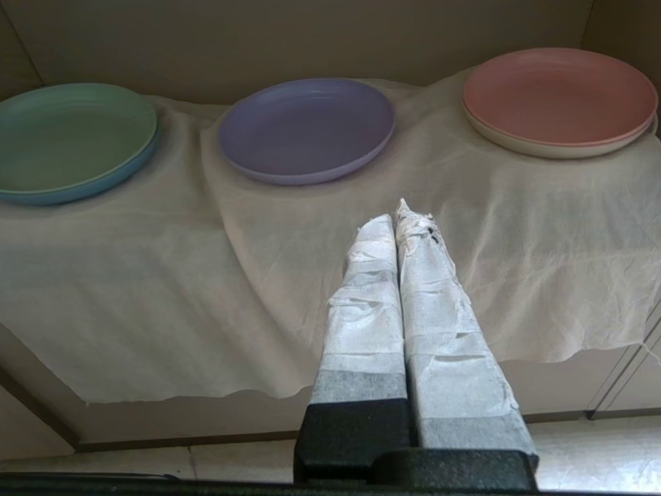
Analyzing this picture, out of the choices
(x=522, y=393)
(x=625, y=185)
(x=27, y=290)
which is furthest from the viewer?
(x=522, y=393)

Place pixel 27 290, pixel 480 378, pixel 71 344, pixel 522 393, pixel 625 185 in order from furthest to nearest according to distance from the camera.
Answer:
pixel 522 393
pixel 71 344
pixel 27 290
pixel 625 185
pixel 480 378

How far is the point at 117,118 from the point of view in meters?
0.553

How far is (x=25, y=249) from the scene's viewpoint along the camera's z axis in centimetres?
43.7

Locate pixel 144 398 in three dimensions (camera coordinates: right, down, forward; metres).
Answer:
(-0.247, 0.201, 0.604)

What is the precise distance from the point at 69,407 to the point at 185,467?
213mm

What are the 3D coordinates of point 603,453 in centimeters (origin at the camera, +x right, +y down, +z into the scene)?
(44.4, 33.5, 68.3)

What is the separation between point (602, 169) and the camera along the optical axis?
0.410 meters

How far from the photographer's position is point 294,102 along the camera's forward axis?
562 millimetres

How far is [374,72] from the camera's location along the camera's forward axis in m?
0.654

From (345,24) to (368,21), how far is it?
0.032 metres

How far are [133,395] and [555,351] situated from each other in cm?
54.0

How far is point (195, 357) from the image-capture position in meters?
0.533

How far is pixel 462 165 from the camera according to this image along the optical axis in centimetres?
44.2

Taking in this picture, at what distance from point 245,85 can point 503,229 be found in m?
0.447

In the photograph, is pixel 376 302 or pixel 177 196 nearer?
pixel 376 302

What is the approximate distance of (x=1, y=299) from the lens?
47.0 centimetres

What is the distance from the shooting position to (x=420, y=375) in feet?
0.249

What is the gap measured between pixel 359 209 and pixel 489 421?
1.182 ft

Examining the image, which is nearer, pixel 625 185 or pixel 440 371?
pixel 440 371

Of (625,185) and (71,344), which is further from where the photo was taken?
(71,344)

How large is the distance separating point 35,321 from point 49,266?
0.280 feet

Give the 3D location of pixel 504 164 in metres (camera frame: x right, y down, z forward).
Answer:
(0.172, -0.082, 0.425)
